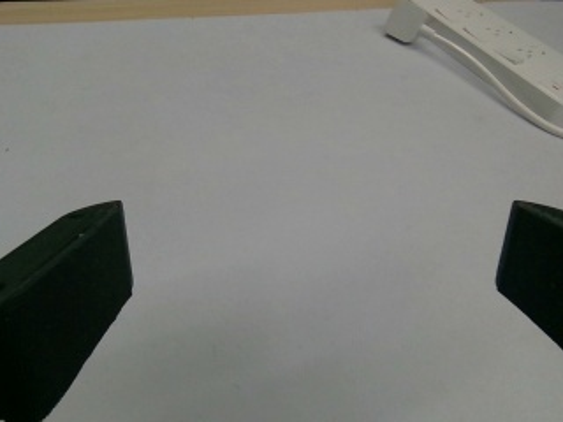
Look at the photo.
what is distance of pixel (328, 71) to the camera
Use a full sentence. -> The depth of pixel (328, 71) is 0.364 m.
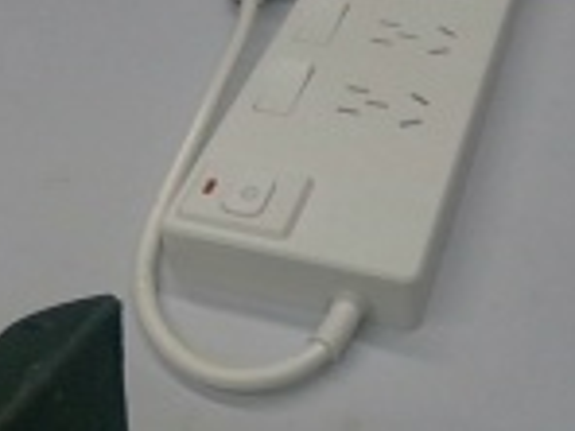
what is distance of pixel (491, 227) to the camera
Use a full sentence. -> The depth of pixel (491, 227) is 0.297 m.
